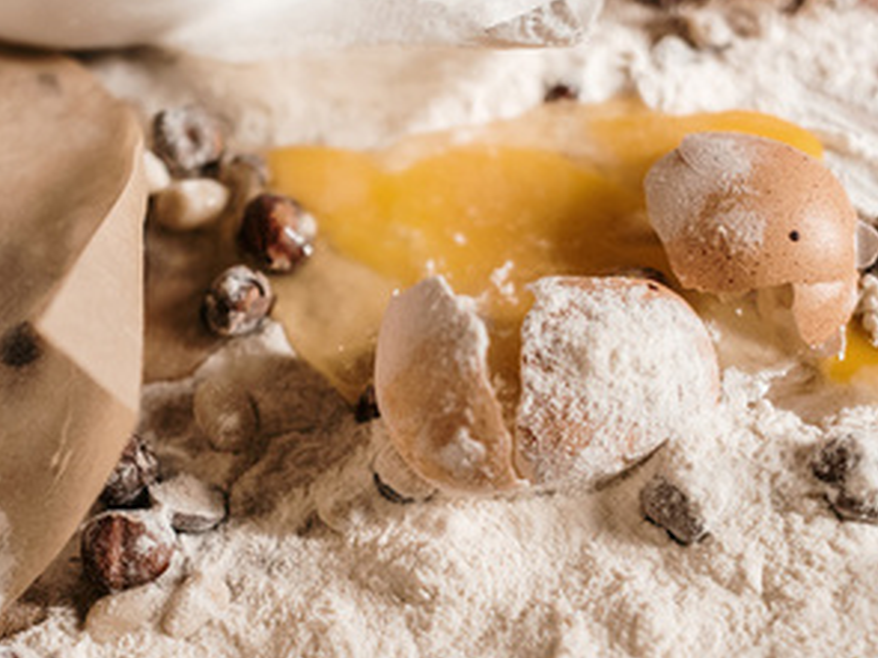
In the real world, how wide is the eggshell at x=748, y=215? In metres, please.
0.04 metres

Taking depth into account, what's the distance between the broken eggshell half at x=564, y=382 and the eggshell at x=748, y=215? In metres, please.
0.05 metres

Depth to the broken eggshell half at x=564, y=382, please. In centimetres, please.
28 centimetres

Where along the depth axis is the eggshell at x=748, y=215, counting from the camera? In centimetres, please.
29 centimetres

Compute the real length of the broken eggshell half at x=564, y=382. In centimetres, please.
6 centimetres

